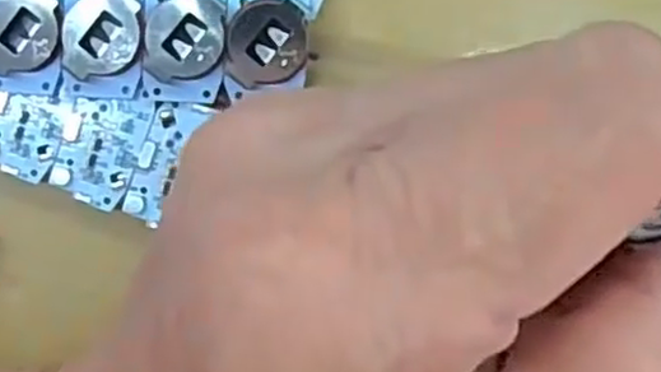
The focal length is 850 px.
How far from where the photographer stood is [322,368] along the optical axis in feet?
0.29

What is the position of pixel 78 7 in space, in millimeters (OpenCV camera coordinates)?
(-55, -39, 178)

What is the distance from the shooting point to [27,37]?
17.7 cm

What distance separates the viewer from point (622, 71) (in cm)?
10.2

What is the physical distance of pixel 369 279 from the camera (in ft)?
0.30

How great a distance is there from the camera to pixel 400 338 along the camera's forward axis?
0.09 metres

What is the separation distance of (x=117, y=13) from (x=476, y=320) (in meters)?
0.12

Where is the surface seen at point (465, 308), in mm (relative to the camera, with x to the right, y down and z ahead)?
(14, 13, 95)

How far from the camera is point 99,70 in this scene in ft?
0.59

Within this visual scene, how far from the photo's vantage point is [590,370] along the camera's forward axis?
0.403 feet

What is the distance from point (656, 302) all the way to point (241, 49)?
0.10m

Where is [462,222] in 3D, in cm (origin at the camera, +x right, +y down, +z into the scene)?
(1.4, 0.4, 9.5)

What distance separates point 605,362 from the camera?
0.12 m

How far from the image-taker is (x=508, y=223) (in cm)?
9.5

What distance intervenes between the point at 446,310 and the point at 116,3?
4.53 inches
